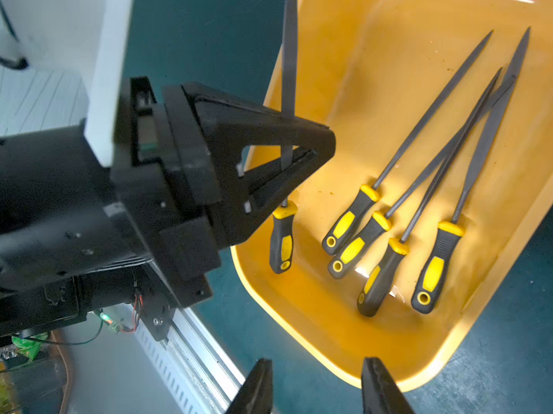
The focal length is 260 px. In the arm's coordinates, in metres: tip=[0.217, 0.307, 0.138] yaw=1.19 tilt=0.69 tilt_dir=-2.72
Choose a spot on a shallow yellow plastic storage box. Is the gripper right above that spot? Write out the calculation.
Shallow yellow plastic storage box: pixel (383, 54)
Spot straight below the gripper: (389, 301)
Gap right in the image ≈ -0.005 m
Gap up in the image ≈ 0.179 m
Image right, in the arm's axes = (cos(yaw), sin(yaw)) = (cos(1.19), sin(1.19)) = (0.372, 0.928)
Image up, in the arm's axes = (-sin(yaw), cos(yaw)) = (-0.928, 0.372)
Move = gap right × image right + gap up × image up = -0.005 × (0.372, 0.928) + 0.179 × (-0.928, 0.372) = (-0.168, 0.062) m
Target = tip + move = (0.217, 0.307) + (-0.168, 0.062) = (0.049, 0.369) m
Distance to move = √((-0.168)² + 0.062²) = 0.179 m
Lined up (within 0.02 m)? 0.179 ≥ 0.02, so no
